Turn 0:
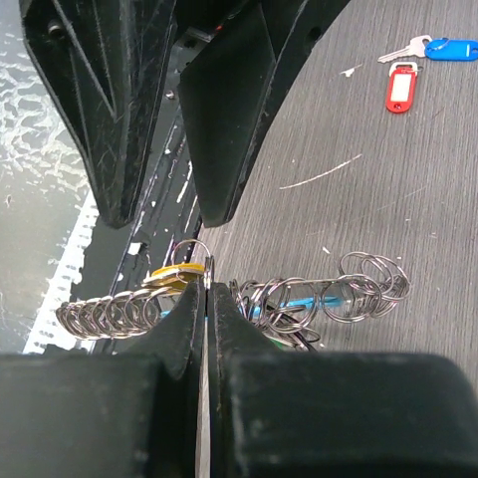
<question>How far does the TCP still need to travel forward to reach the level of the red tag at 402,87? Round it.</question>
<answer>about 26 cm</answer>
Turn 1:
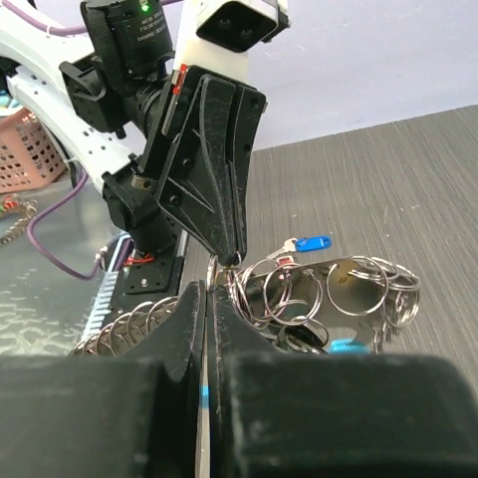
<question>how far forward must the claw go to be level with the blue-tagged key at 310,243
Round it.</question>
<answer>about 26 cm</answer>
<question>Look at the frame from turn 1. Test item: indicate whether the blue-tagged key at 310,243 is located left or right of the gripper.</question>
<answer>right</answer>
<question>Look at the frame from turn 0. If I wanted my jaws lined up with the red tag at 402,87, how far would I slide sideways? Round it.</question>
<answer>18 cm to the right</answer>
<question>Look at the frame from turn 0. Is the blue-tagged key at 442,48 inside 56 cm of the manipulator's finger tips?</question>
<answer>yes</answer>
